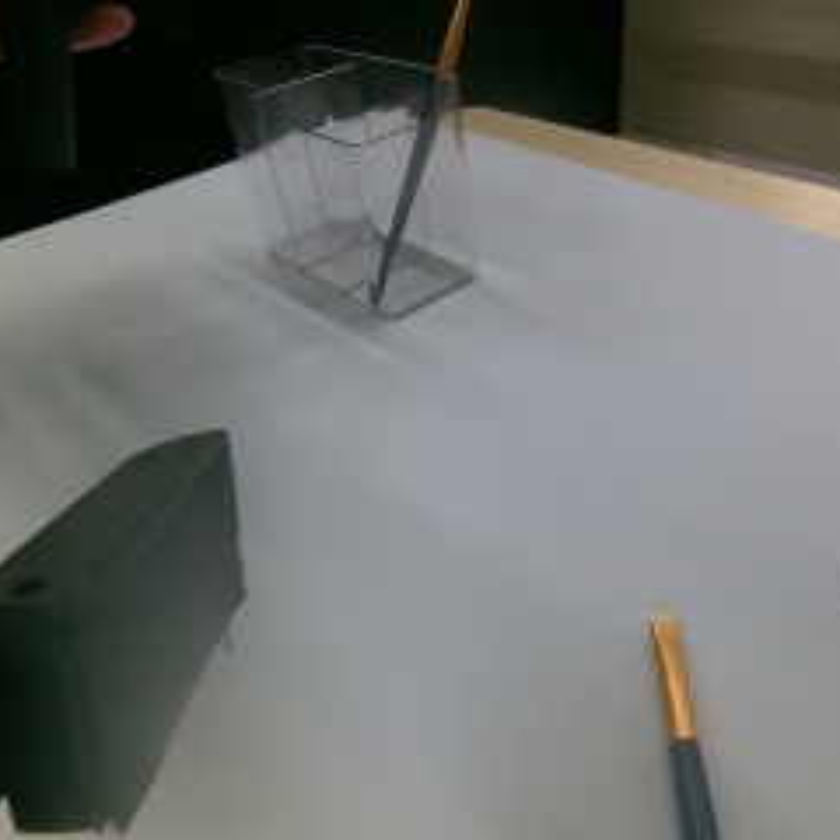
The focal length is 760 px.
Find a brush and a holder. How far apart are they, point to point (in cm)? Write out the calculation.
Brush: at (684, 719), depth ≈ 18.5 cm
Holder: at (348, 173), depth ≈ 32.6 cm
Gap across the image ≈ 20.8 cm
Depth gap = 32.6 − 18.5 = 14.1 cm
Distance = √(gap across the image² + depth gap²) = √(20.8² + 14.1²) = 25.1 cm
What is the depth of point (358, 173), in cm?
32.7
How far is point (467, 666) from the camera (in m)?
0.21
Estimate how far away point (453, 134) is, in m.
0.34
